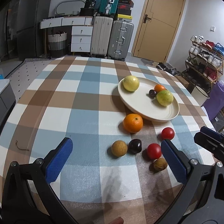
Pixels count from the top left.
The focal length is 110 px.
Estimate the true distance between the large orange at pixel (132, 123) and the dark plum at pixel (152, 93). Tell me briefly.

About 14.8cm apart.

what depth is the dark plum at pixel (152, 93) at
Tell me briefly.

28.9cm.

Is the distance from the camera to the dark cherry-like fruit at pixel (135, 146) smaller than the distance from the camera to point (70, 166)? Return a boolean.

false

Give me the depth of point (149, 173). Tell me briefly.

Looks like 15.1cm.

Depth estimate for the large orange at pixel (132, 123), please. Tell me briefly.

Somewhere near 18.8cm.

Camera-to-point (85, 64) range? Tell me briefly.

Depth: 38.5cm.

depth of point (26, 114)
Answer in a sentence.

I'd estimate 18.1cm.

